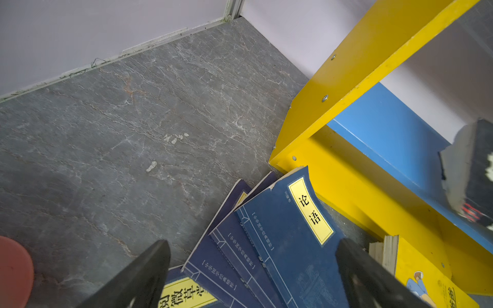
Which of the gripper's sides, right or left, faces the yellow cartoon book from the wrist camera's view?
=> right
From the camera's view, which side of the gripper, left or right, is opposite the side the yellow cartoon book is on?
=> left
